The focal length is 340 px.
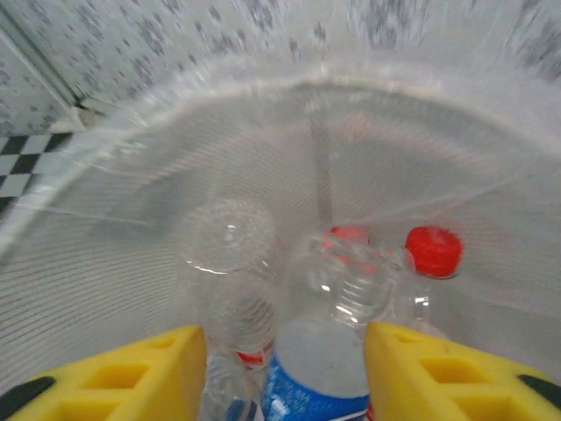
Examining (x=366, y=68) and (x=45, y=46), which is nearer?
(x=366, y=68)

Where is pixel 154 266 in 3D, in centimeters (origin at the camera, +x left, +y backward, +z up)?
(8.0, -21.5, -3.5)

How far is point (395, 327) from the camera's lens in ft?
0.281

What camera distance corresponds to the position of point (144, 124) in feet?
0.528

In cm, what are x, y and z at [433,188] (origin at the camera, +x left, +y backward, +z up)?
(-7.2, -16.2, 1.1)

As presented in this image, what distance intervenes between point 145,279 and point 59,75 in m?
0.611

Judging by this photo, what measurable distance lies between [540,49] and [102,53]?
539 mm

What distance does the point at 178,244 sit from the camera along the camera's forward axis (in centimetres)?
21.5

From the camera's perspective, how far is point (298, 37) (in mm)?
316

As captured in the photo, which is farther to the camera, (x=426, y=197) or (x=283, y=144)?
(x=283, y=144)

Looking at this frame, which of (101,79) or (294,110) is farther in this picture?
(101,79)

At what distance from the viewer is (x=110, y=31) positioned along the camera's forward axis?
45.6cm

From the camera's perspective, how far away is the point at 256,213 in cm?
21.4

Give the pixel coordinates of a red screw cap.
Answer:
(434, 250)

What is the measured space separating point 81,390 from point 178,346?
20 millimetres

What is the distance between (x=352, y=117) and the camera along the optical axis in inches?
6.43

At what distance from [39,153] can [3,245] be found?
1.550 ft

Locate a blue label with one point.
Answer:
[302, 403]

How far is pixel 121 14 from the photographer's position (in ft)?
1.362
